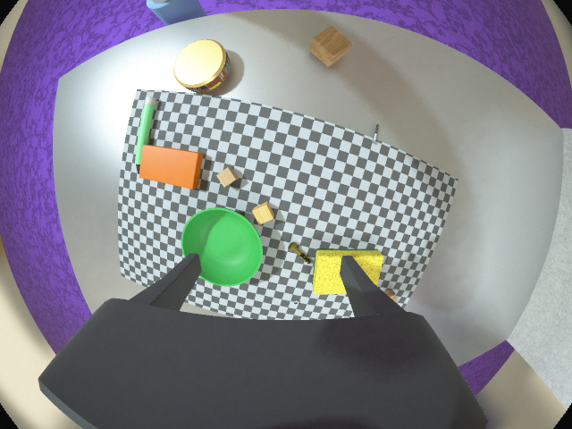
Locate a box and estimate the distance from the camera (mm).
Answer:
(171, 165), 284 mm

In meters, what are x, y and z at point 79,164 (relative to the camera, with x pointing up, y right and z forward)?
(0.109, -0.448, 0.297)

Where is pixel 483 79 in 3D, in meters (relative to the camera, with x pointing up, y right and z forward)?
(0.299, 0.435, 0.254)

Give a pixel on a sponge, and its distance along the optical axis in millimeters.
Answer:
[332, 266], 317 millimeters

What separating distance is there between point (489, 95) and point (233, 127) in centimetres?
54.8

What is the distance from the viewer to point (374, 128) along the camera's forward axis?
0.295 meters

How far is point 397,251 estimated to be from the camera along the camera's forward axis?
1.137 ft

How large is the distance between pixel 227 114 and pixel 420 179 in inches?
13.07

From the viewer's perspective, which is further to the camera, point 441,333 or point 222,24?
point 441,333

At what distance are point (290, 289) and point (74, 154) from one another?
547mm

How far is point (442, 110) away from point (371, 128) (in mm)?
163

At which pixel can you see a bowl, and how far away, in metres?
(222, 246), 0.336 metres

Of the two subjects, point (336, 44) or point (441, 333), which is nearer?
point (336, 44)

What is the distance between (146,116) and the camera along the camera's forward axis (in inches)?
10.45

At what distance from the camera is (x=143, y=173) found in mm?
285

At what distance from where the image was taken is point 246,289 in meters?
0.362

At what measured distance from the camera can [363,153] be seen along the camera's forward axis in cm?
30.3

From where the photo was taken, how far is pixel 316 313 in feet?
1.239

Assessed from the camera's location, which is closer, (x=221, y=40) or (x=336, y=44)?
(x=336, y=44)

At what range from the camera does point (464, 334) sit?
43.6 cm

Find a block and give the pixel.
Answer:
[263, 213]

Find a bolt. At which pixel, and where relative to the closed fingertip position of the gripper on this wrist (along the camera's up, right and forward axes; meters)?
(298, 252), offset (-0.031, 0.030, 0.215)

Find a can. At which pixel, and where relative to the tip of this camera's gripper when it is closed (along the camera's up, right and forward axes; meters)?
(202, 65), offset (0.241, -0.109, 0.119)
